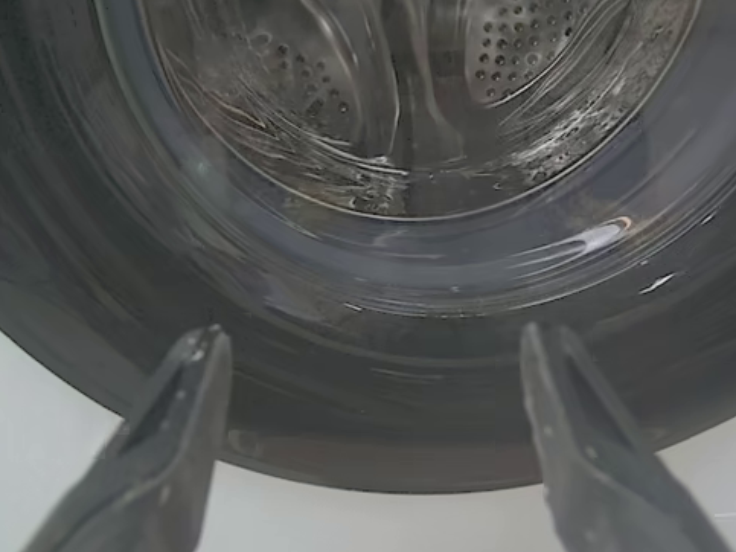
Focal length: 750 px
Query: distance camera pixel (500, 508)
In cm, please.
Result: Roughly 47.2 cm.
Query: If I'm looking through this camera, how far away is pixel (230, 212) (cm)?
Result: Roughly 36.7 cm.
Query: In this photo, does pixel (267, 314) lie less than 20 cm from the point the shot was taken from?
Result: No.
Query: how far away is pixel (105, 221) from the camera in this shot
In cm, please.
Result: Around 32.9 cm.
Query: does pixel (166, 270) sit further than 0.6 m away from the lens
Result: No.
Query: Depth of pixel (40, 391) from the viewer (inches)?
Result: It's 15.6 in away.
